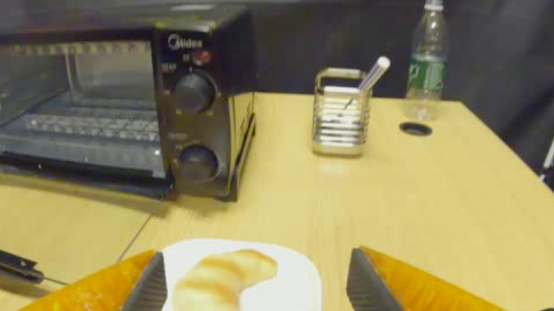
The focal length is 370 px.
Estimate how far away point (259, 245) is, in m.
0.31
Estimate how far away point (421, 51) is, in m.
0.57
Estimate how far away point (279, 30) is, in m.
0.79
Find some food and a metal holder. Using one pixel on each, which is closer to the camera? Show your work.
Food: pixel (206, 292), depth ≈ 20.5 cm
Metal holder: pixel (344, 102), depth ≈ 49.6 cm
Comparison: 20.5 < 49.6
Answer: food
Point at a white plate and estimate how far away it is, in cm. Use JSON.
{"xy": [277, 303], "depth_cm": 23.9}
